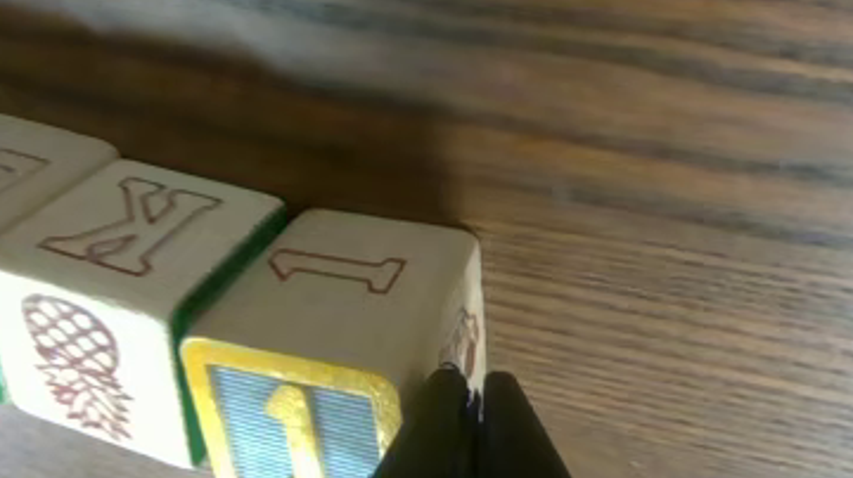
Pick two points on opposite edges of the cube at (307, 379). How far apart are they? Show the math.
Actual size: about 4.5 cm
Opposite edges: (214, 471), (459, 230)
Size in the image = sqrt((459 - 214)^2 + (471 - 230)^2) = 344 px
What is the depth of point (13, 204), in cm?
10.7
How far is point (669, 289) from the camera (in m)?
0.10
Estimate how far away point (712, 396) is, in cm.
11.1
